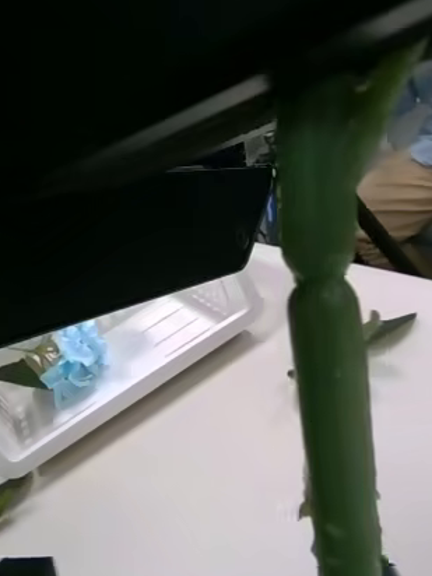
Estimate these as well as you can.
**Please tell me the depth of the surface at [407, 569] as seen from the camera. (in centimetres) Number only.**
35.2

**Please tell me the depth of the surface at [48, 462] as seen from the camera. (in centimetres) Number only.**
62.8

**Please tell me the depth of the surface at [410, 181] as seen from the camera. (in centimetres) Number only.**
148.2

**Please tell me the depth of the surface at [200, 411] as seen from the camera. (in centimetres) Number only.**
59.5

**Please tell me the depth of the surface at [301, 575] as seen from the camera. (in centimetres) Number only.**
37.7

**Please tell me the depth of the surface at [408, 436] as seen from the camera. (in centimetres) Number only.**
44.6

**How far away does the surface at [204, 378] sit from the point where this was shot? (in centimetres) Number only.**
64.7

